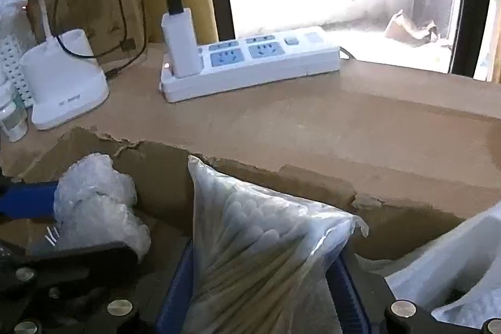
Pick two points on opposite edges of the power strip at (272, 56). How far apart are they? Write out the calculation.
Actual size ≈ 18.5 cm
Endpoints: (160, 78), (336, 45)
Size in the image = sqrt((336 - 160)^2 + (78 - 45)^2) = 179 px
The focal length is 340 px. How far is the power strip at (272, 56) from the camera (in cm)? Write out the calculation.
Distance from the camera = focal length * actual size / size in the image = 340 * 18.5 / 179 = 35.1 cm
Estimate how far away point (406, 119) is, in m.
0.277
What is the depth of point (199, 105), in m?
0.328
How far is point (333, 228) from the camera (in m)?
0.103
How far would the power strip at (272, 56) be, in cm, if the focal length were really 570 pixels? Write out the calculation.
Distance from the camera = focal length * actual size / size in the image = 570 * 18.5 / 179 = 58.9 cm
